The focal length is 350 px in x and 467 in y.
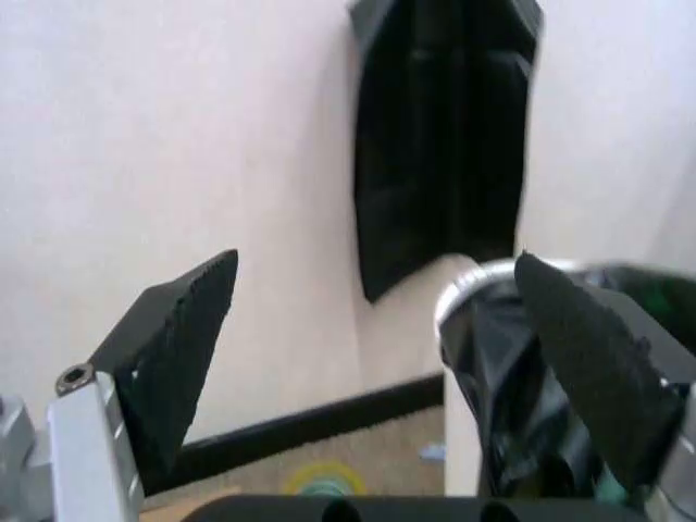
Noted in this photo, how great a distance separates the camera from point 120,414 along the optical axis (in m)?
0.071

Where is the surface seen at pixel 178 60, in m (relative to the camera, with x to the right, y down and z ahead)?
(-0.195, -0.177, 0.409)

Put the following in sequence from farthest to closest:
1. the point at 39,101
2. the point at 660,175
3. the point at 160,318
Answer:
the point at 660,175, the point at 39,101, the point at 160,318

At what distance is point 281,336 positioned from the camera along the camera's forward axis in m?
0.536

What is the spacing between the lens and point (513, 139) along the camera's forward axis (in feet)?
1.453

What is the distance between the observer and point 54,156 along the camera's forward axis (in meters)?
0.400

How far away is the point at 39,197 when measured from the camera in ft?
1.333

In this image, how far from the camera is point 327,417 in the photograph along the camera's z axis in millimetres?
593

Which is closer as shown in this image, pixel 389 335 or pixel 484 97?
pixel 484 97

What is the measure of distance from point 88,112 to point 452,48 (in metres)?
0.444

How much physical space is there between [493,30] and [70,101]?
499 mm

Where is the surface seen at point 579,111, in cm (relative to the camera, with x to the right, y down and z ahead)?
(38.5, -18.7, 58.0)

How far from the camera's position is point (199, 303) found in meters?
0.098

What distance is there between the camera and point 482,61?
45.2cm

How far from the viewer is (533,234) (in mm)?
621

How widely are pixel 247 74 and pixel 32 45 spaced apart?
0.219m

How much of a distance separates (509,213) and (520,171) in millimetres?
48

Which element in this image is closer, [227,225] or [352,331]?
[227,225]

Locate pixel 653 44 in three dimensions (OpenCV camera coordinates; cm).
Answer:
(51.0, -27.2, 58.5)

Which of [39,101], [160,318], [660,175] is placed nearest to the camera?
[160,318]

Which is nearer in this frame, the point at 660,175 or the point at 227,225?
the point at 227,225

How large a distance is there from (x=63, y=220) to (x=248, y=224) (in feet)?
0.703

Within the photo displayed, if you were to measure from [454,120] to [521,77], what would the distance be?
9.4 cm
